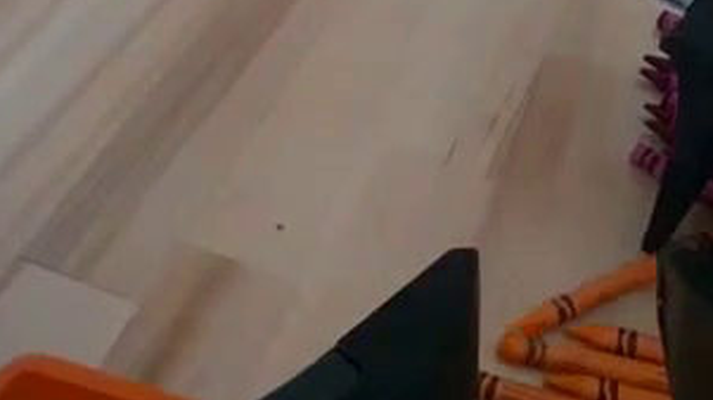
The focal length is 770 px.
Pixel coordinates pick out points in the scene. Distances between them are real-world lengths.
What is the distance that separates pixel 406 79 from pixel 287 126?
0.172 ft

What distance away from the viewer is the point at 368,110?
312 millimetres

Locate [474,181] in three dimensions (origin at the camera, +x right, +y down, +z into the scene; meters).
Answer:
(0.046, -0.007, 0.293)

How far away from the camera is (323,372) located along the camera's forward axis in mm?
71

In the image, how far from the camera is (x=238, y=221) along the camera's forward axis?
0.287 meters

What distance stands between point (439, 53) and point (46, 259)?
0.166 m

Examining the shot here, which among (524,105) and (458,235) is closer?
(458,235)

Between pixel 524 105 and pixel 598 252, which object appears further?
pixel 524 105

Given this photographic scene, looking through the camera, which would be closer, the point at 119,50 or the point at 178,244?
the point at 178,244

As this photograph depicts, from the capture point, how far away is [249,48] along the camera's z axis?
0.331 m

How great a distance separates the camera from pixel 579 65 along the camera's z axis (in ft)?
1.059

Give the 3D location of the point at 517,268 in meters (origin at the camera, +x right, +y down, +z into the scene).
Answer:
(0.058, 0.025, 0.272)

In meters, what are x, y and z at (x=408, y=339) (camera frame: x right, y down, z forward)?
(0.005, 0.014, 0.076)

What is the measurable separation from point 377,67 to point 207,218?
0.309ft

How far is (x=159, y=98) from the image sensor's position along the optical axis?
31.8 cm

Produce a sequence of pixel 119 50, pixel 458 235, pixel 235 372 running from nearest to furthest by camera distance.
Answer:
pixel 235 372
pixel 458 235
pixel 119 50

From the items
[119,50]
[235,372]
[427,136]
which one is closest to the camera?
[235,372]

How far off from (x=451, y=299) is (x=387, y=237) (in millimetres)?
195

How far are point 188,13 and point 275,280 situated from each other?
0.135 meters

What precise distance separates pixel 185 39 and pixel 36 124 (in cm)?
6.5

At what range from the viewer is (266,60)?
0.327 metres

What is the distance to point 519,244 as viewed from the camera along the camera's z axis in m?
0.276

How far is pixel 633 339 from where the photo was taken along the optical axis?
25.1cm
